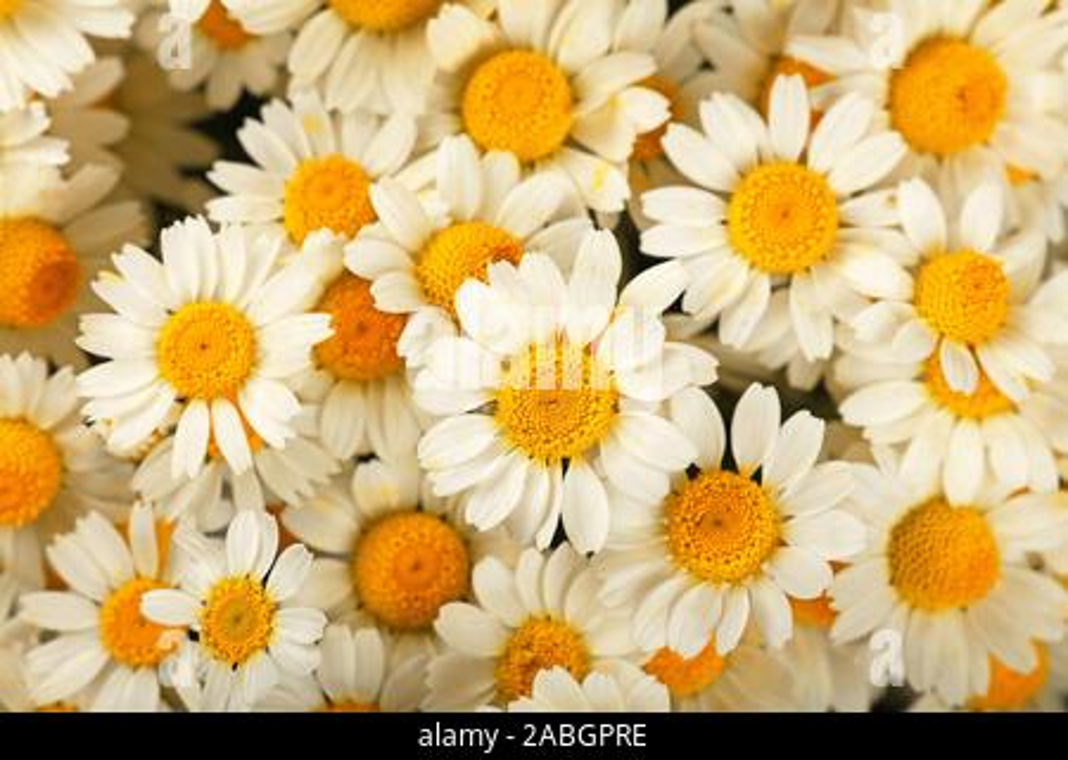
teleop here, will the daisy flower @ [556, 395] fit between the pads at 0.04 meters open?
yep
